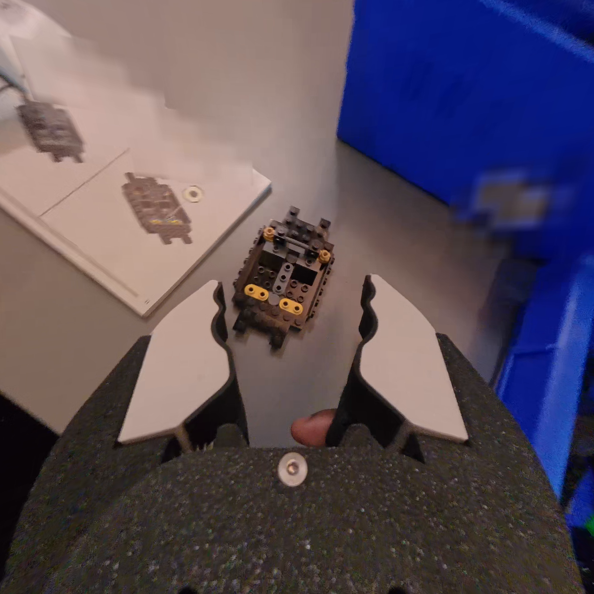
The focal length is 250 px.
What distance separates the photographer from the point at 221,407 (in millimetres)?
70

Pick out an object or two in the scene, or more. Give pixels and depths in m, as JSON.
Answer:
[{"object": "instruction booklet", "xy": [96, 205], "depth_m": 0.167}, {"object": "black lego model", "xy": [282, 276], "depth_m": 0.168}]

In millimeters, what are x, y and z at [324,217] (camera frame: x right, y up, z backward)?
(21, 60, -188)

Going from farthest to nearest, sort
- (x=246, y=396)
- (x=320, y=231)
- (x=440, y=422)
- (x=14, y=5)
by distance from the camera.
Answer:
(x=14, y=5) > (x=320, y=231) > (x=246, y=396) > (x=440, y=422)

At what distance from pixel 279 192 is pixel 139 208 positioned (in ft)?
0.323

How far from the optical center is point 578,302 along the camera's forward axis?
0.438 ft

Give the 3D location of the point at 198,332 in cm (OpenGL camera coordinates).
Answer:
(-3.5, -1.3, -9.0)

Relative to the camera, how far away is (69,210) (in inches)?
6.45

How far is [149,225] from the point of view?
0.552 feet

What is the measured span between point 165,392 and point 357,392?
0.176ft

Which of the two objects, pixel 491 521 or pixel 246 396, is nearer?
pixel 491 521

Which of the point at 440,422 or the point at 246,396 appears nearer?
the point at 440,422

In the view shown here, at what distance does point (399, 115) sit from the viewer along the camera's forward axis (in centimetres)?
16.2

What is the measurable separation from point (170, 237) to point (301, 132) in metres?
0.135

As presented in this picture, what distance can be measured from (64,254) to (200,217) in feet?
0.284

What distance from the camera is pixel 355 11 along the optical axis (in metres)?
0.130

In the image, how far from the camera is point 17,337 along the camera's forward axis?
0.471ft

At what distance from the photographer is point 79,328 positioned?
0.149m
